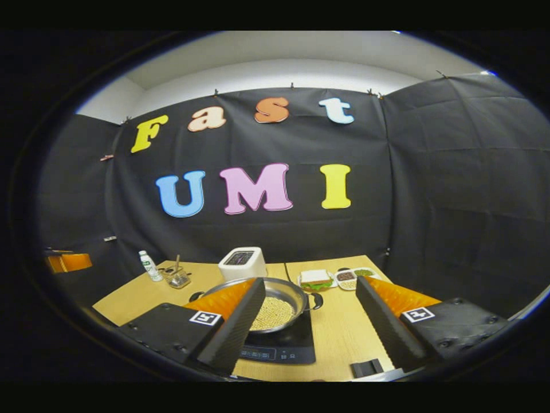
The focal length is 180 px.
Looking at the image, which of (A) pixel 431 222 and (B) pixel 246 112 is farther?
(B) pixel 246 112

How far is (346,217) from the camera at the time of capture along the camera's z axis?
0.85 m

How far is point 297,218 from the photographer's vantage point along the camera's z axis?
33.98 inches

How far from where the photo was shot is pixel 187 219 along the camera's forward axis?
0.90 m

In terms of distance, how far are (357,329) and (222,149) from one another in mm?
992

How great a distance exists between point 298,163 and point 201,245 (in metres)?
0.74

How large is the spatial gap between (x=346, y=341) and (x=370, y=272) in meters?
0.39

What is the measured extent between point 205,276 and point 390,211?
3.485 feet

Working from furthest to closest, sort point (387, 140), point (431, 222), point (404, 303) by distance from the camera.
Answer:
point (387, 140)
point (431, 222)
point (404, 303)

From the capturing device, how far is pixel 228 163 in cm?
83.8

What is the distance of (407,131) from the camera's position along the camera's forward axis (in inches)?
23.43

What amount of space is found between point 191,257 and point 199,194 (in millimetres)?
440

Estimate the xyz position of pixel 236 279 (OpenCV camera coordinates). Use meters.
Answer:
(-0.137, 0.261, 0.510)

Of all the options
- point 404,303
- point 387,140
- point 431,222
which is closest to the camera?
point 404,303

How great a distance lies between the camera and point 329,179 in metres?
0.82

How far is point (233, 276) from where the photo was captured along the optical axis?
0.51 meters

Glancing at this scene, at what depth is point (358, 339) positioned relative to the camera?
23.8cm

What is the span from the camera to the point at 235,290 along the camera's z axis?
0.12m

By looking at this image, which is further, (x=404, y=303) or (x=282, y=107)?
(x=282, y=107)

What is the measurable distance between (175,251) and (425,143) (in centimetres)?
155.6

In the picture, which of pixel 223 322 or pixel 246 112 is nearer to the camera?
pixel 223 322

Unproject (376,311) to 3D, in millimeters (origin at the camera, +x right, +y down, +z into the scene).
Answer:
(60, 75, 75)

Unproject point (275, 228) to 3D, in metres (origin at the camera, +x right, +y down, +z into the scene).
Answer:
(0.003, 0.126, 0.877)
